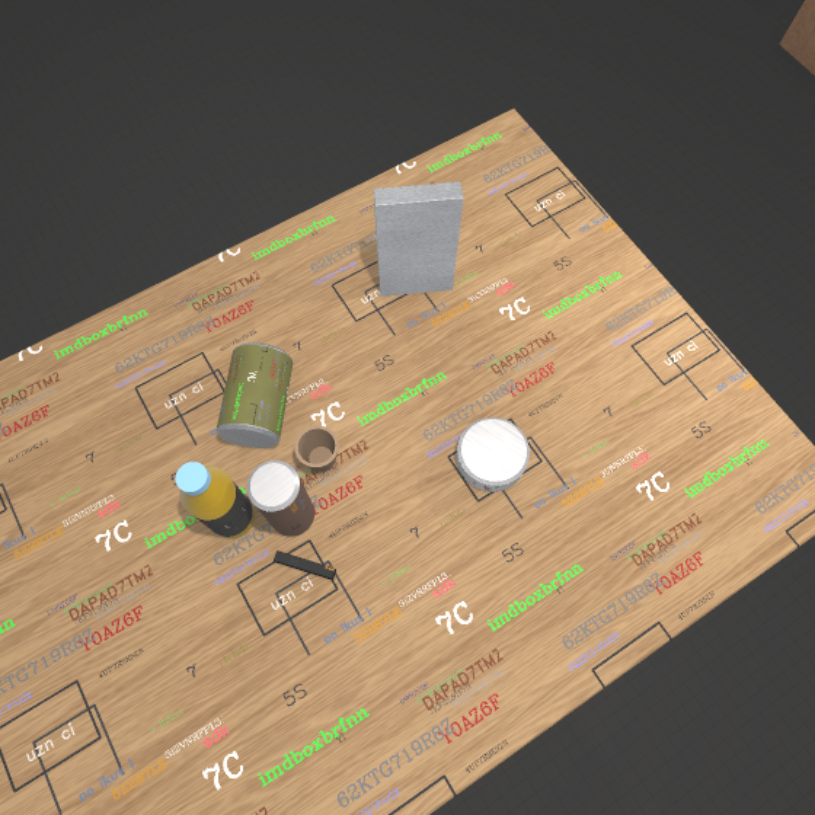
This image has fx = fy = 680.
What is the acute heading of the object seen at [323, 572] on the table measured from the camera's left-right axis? roughly 17°
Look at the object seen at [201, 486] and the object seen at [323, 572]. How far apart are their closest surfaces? roughly 45 millimeters
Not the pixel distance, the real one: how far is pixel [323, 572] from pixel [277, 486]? roughly 139 millimeters
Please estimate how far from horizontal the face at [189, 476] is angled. roughly 0°
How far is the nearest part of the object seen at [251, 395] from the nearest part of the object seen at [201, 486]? roughly 59 millimeters
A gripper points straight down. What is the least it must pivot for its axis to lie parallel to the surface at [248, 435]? roughly 1°
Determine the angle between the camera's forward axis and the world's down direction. roughly 22°
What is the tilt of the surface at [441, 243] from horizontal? roughly 90°
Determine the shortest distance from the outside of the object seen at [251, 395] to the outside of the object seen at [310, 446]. roughly 23 millimeters
